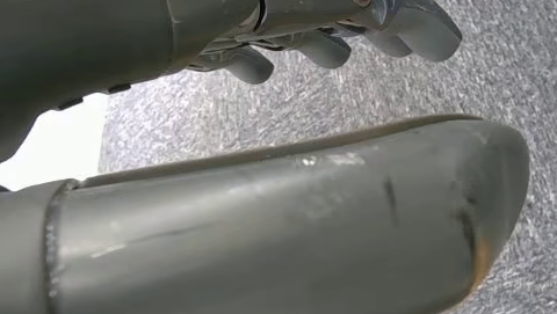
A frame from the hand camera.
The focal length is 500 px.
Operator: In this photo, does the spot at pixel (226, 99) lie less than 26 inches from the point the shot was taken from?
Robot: No.
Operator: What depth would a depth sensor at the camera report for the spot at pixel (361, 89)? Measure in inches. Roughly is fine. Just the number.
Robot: 35
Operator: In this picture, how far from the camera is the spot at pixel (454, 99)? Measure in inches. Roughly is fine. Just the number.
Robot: 29
